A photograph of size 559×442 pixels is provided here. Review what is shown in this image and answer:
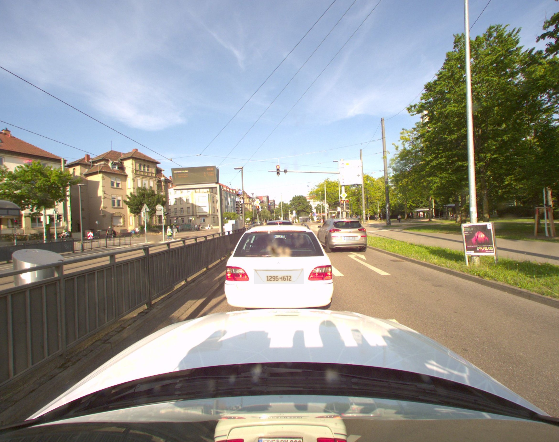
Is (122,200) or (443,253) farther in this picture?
(122,200)

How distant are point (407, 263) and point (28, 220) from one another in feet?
156

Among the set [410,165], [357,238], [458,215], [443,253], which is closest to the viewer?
[443,253]

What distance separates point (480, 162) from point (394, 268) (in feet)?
37.8

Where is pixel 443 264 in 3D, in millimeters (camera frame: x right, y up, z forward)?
(4866, -1282, 6915)

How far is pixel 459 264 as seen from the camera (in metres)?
6.68

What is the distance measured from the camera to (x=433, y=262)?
7.33 meters

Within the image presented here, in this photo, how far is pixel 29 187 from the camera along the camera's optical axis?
87.2 ft

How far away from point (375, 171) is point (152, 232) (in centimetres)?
4189

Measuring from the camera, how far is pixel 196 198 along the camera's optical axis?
73938 millimetres

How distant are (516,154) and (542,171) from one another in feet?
10.3

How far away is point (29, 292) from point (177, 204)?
77.4 m

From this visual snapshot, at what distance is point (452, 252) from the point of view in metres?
8.35

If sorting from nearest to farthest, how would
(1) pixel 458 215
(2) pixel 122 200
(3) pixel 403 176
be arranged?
(3) pixel 403 176 → (1) pixel 458 215 → (2) pixel 122 200

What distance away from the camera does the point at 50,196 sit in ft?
97.0

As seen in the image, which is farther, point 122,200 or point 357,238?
point 122,200

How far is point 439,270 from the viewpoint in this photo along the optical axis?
268 inches

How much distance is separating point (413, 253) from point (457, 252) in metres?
1.39

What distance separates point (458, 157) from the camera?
1409 cm

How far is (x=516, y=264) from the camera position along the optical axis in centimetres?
607

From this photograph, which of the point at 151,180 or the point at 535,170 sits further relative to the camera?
the point at 151,180

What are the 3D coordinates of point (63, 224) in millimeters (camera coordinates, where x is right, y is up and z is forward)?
(-34320, -604, 36795)

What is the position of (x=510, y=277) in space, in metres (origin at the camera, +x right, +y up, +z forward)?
(5.16, -1.24, 5.21)
